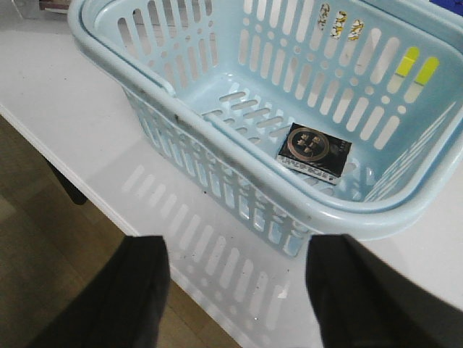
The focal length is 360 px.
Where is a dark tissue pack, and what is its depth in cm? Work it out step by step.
Pixel: (312, 152)
Endpoints: (284, 142), (345, 164)
Size in the image = √((345 - 284)² + (164 - 142)²) = 65 px
True size ≈ 7.1 cm
Distance from the camera = focal length · true size / size in the image = 360 · 7.1 / 65 = 39.3 cm
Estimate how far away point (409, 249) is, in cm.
38.4
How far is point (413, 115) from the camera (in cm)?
35.5
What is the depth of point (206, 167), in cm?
33.7
